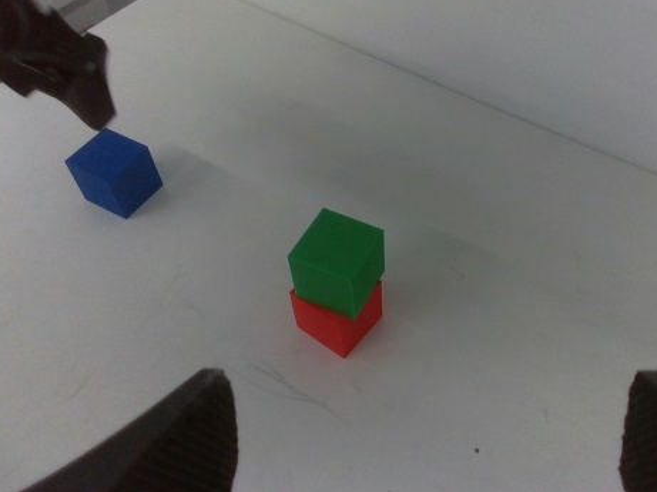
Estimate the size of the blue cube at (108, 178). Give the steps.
True span ≈ 7.4 cm
Edge pixels: (86, 197), (147, 147)
Span in pixels = √((147 − 86)² + (197 − 147)²) = 79 px
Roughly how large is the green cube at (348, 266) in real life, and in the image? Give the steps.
True span ≈ 6.7 cm
Edge pixels: (295, 245), (380, 279)
Span in pixels = √((380 − 295)² + (279 − 245)²) = 92 px
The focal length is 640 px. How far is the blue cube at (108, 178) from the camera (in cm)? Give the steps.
Depth = focal length × true span / span in pixels = 640 × 7.4 / 79 = 59.9 cm
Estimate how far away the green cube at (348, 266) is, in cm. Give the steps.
Depth = focal length × true span / span in pixels = 640 × 6.7 / 92 = 46.6 cm
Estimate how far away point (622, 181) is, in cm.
63.3
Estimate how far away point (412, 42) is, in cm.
70.5
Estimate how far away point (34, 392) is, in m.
0.48
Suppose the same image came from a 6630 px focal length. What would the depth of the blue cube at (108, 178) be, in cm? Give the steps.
Depth = focal length × true span / span in pixels = 6630 × 7.4 / 79 = 621.0 cm
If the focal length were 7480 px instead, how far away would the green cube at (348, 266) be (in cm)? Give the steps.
Depth = focal length × true span / span in pixels = 7480 × 6.7 / 92 = 544.7 cm
